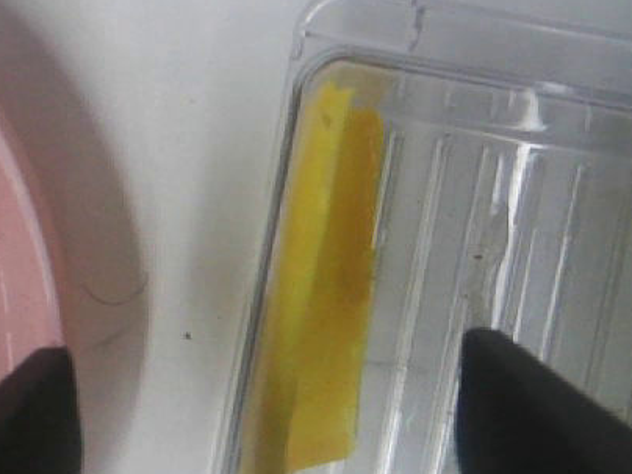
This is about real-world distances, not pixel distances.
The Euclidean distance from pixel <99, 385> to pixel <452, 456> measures 87 mm.
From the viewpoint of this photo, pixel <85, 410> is 188 mm away.
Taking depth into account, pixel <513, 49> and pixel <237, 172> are 71 mm apart.
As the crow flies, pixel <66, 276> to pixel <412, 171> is 86 mm.
